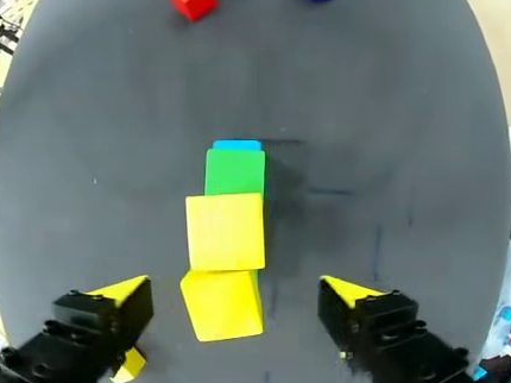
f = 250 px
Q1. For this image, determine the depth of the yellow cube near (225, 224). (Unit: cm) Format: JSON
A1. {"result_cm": 9.8}

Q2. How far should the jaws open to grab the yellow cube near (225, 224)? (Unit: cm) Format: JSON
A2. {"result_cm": 3.0}

